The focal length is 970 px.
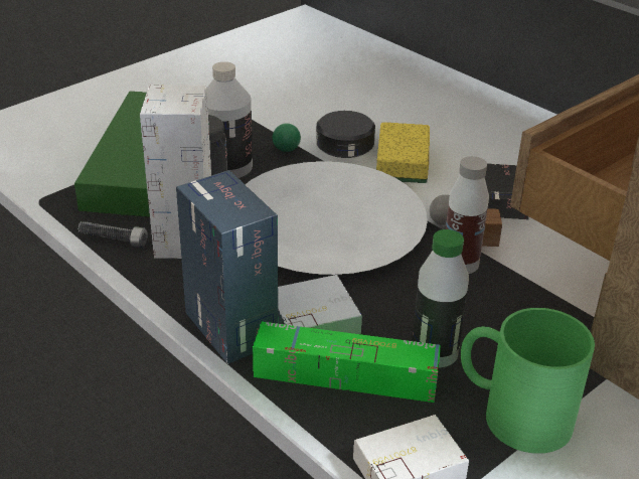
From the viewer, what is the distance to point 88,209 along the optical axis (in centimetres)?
125.0

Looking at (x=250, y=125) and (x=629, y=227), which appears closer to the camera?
(x=629, y=227)

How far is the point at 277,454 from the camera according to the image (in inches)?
76.02

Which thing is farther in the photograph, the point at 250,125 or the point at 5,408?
the point at 5,408

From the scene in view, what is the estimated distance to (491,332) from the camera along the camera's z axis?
93.4cm

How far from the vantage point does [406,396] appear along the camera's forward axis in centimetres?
99.0

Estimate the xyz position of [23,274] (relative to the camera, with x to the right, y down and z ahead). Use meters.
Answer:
(-0.738, 0.087, 2.381)

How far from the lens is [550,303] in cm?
112.2

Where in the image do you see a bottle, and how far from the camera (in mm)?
(469, 208), 1107 mm

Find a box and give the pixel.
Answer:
(227,262)

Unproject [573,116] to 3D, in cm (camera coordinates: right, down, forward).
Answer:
(26.9, -13.1, 103.7)

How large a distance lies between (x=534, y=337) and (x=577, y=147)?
22.9 centimetres

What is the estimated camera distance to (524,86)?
1.52 m

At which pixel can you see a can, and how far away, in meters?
(345,134), 1.363 meters

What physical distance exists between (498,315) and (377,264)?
152mm

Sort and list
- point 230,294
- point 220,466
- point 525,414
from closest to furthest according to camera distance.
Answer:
1. point 525,414
2. point 230,294
3. point 220,466

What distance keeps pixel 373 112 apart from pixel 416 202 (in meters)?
0.28

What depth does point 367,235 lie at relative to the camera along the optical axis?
121.5 centimetres

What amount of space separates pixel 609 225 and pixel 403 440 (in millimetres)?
296

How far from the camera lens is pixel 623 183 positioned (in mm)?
1100
